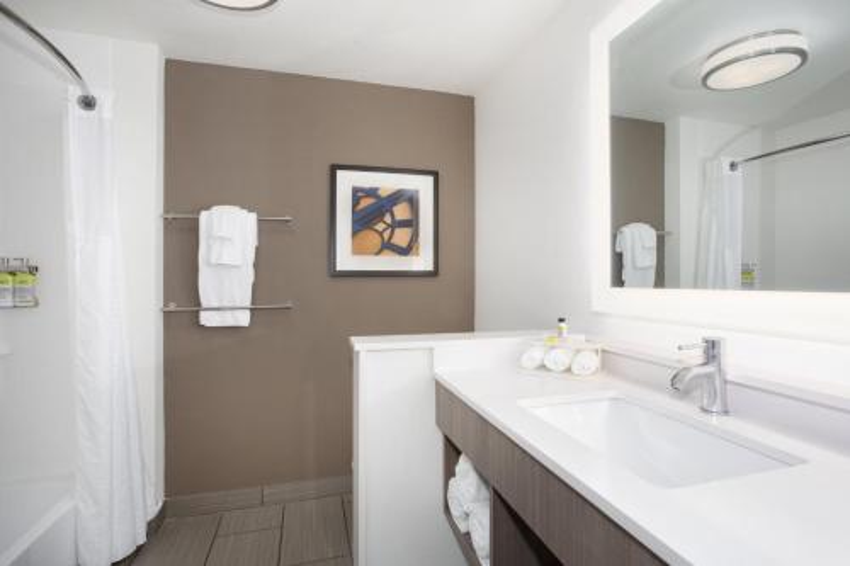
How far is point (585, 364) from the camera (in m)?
1.36
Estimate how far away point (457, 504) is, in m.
1.30
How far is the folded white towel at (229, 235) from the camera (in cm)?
207.0
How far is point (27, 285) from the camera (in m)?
1.91
